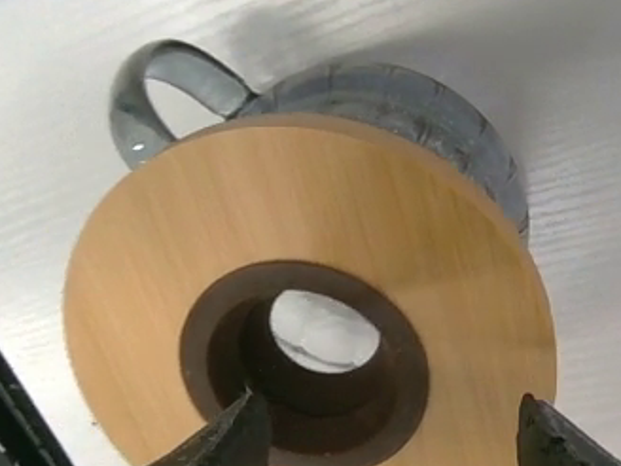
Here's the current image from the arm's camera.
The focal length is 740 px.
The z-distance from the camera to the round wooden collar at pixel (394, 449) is 19cm.
